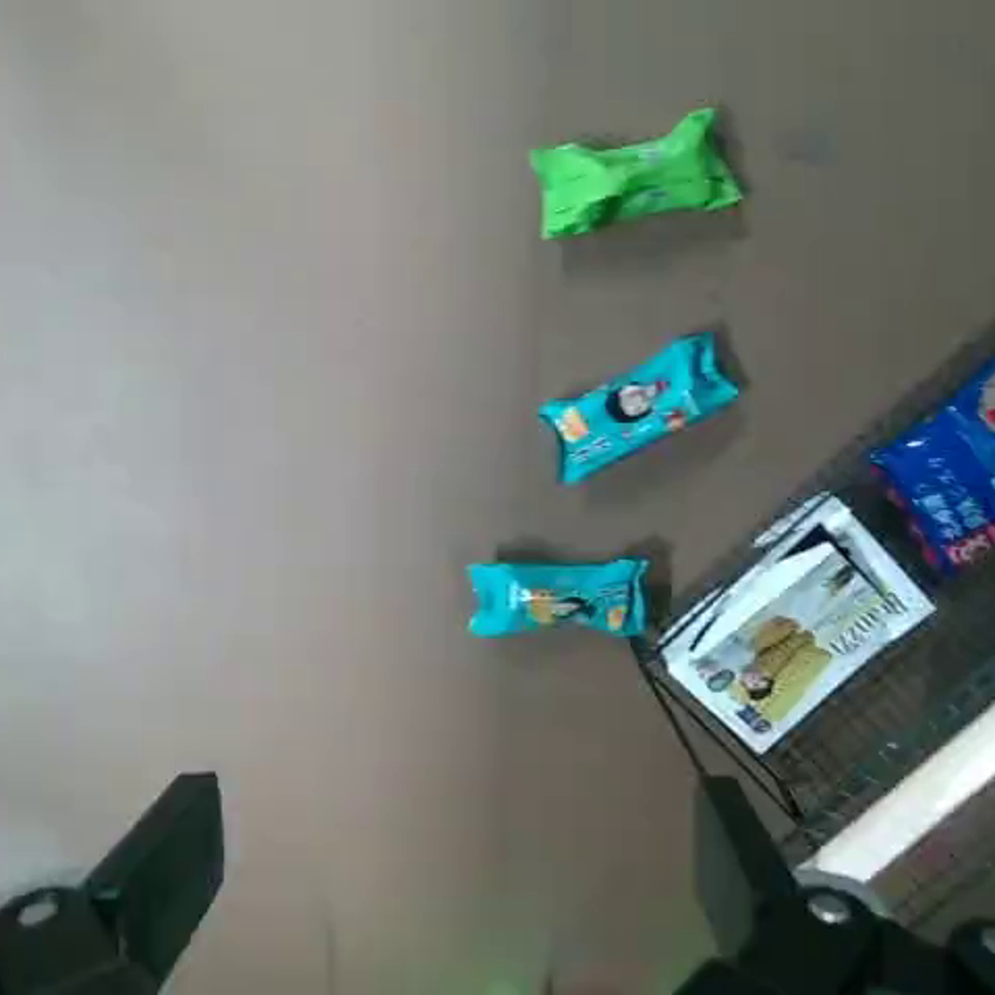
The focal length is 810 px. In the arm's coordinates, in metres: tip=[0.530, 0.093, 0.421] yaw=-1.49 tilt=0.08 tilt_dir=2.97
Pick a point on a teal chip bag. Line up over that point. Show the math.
Teal chip bag: at (521, 595)
Where the gripper would land: (510, 462)
Offset right in the picture ≈ 0.006 m
Offset up in the picture ≈ -0.086 m
Picture right, in the arm's axes = (cos(yaw), sin(yaw)) = (cos(-1.49), sin(-1.49)) = (0.081, -0.997)
Picture up, in the arm's axes = (-sin(yaw), cos(yaw)) = (0.997, 0.081)
Move = offset right * picture right + offset up * picture up = 0.006 * (0.081, -0.997) + (-0.086) * (0.997, 0.081) = (-0.085, -0.013) m
New position = tip + move = (0.530, 0.093) + (-0.085, -0.013) = (0.445, 0.080) m
Length of the move = sqrt((-0.085)^2 + (-0.013)^2) = 0.086 m
Lined up before moving (within 0.02 m)? 0.086 >= 0.02, so no
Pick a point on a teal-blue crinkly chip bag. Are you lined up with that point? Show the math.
Teal-blue crinkly chip bag: at (678, 384)
Where the gripper would land: (510, 462)
Offset right in the picture ≈ 0.110 m
Offset up in the picture ≈ 0.054 m
Picture right, in the arm's axes = (cos(yaw), sin(yaw)) = (cos(-1.49), sin(-1.49)) = (0.081, -0.997)
Picture up, in the arm's axes = (-sin(yaw), cos(yaw)) = (0.997, 0.081)
Move = offset right * picture right + offset up * picture up = 0.110 * (0.081, -0.997) + 0.054 * (0.997, 0.081) = (0.063, -0.105) m
New position = tip + move = (0.530, 0.093) + (0.063, -0.105) = (0.593, -0.012) m
Length of the move = sqrt(0.063^2 + (-0.105)^2) = 0.122 m
Lined up (within 0.02 m)? 0.122 >= 0.02, so no
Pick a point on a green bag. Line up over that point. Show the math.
Green bag: at (595, 187)
Where the gripper would land: (510, 462)
Offset right in the picture ≈ 0.054 m
Offset up in the picture ≈ 0.175 m
Picture right, in the arm's axes = (cos(yaw), sin(yaw)) = (cos(-1.49), sin(-1.49)) = (0.081, -0.997)
Picture up, in the arm's axes = (-sin(yaw), cos(yaw)) = (0.997, 0.081)
Move = offset right * picture right + offset up * picture up = 0.054 * (0.081, -0.997) + 0.175 * (0.997, 0.081) = (0.179, -0.040) m
New position = tip + move = (0.530, 0.093) + (0.179, -0.040) = (0.709, 0.053) m
Length of the move = sqrt(0.179^2 + (-0.040)^2) = 0.183 m
Lined up before moving (within 0.02 m)? 0.183 >= 0.02, so no
